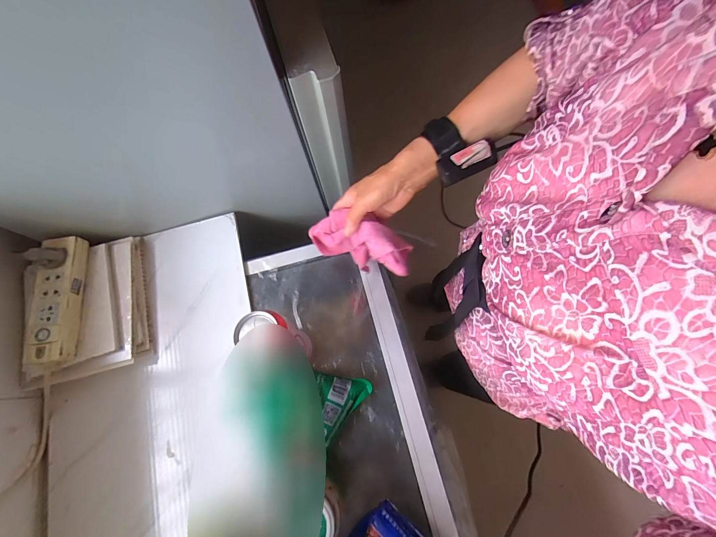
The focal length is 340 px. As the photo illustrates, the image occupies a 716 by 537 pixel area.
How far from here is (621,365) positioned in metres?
0.20

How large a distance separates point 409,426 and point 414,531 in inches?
4.90

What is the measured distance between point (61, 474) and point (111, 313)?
0.815ft

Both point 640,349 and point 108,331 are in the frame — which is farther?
point 108,331

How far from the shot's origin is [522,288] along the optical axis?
277 millimetres

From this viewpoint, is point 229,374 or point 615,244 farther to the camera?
point 229,374

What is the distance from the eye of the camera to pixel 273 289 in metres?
0.59

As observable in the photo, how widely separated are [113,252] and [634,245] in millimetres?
696

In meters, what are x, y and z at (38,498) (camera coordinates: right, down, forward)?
(-0.479, 0.345, 0.506)

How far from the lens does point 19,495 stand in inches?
19.01

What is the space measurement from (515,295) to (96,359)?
23.31 inches

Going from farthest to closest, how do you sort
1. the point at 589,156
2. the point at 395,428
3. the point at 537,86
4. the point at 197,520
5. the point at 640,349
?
the point at 395,428 → the point at 197,520 → the point at 537,86 → the point at 589,156 → the point at 640,349

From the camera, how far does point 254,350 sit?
51.7 centimetres

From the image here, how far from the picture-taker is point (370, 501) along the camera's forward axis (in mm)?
477

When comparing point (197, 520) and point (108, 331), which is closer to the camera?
point (197, 520)

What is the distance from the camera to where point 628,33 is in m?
0.23

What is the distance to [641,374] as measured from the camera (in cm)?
19.5

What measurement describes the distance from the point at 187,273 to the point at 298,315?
21.5 centimetres

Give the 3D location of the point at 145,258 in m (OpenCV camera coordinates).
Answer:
(-0.380, -0.017, 0.604)

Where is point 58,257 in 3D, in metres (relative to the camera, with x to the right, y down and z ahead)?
(-0.464, -0.017, 0.522)

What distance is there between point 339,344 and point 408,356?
0.12 meters

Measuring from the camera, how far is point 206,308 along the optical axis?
0.58m

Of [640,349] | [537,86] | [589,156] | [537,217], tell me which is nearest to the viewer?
[640,349]
